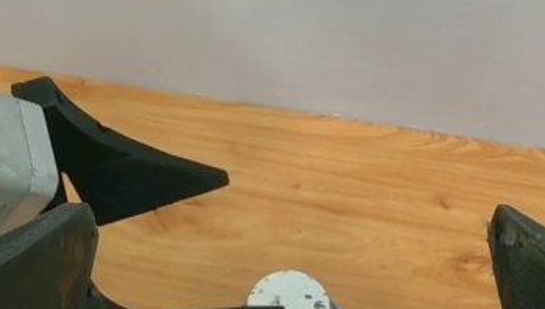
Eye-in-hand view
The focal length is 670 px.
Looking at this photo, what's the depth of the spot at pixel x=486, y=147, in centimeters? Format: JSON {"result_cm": 70.6}
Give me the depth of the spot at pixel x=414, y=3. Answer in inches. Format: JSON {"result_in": 23.3}
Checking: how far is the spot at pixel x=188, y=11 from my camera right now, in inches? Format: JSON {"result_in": 26.5}
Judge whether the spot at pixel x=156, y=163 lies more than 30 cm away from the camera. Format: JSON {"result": true}
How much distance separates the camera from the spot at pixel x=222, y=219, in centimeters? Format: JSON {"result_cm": 68.2}
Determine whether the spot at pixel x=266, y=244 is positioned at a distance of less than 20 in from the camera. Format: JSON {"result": false}
